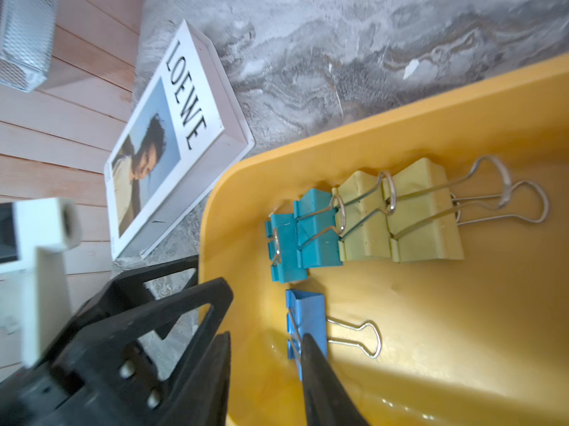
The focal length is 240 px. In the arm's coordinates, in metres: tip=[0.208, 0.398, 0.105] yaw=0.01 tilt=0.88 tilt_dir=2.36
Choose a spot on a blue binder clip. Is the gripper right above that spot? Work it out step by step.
Blue binder clip: at (306, 313)
Spot straight below the gripper: (354, 301)
Error right in the image ≈ -0.027 m
Error up in the image ≈ -0.009 m
Image right, in the arm's axes = (cos(yaw), sin(yaw)) = (cos(0.01), sin(0.01)) = (1.000, 0.010)
Image up, in the arm's axes = (-sin(yaw), cos(yaw)) = (-0.010, 1.000)
Move = error right * image right + error up * image up = -0.027 * (1.000, 0.010) + (-0.009) * (-0.010, 1.000) = (-0.027, -0.009) m
New position = tip + move = (0.208, 0.398) + (-0.027, -0.009) = (0.181, 0.389) m
Length of the move = sqrt((-0.027)^2 + (-0.009)^2) = 0.028 m
Lined up (within 0.02 m)? 0.028 >= 0.02, so no
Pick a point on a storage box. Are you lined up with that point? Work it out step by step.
Storage box: at (455, 110)
Spot straight below the gripper: (354, 301)
Error right in the image ≈ 0.064 m
Error up in the image ≈ 0.087 m
Image right, in the arm's axes = (cos(yaw), sin(yaw)) = (cos(0.01), sin(0.01)) = (1.000, 0.010)
Image up, in the arm's axes = (-sin(yaw), cos(yaw)) = (-0.010, 1.000)
Move = error right * image right + error up * image up = 0.064 * (1.000, 0.010) + 0.087 * (-0.010, 1.000) = (0.063, 0.088) m
New position = tip + move = (0.208, 0.398) + (0.063, 0.088) = (0.271, 0.486) m
Length of the move = sqrt(0.063^2 + 0.088^2) = 0.108 m
Lined up (within 0.02 m)? 0.108 >= 0.02, so no
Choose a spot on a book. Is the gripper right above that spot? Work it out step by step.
Book: at (166, 147)
Spot straight below the gripper: (354, 301)
Error right in the image ≈ -0.195 m
Error up in the image ≈ 0.138 m
Image right, in the arm's axes = (cos(yaw), sin(yaw)) = (cos(0.01), sin(0.01)) = (1.000, 0.010)
Image up, in the arm's axes = (-sin(yaw), cos(yaw)) = (-0.010, 1.000)
Move = error right * image right + error up * image up = -0.195 * (1.000, 0.010) + 0.138 * (-0.010, 1.000) = (-0.196, 0.136) m
New position = tip + move = (0.208, 0.398) + (-0.196, 0.136) = (0.012, 0.534) m
Length of the move = sqrt((-0.196)^2 + 0.136^2) = 0.239 m
Lined up (within 0.02 m)? 0.239 >= 0.02, so no
